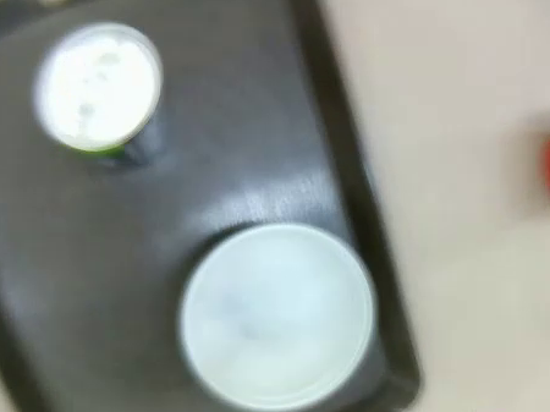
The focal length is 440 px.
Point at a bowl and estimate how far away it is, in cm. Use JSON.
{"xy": [276, 317], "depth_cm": 29.8}
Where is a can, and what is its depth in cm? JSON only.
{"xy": [99, 91], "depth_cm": 13.0}
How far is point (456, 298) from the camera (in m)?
0.376
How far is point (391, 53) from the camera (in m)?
0.310
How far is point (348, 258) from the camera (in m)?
0.306
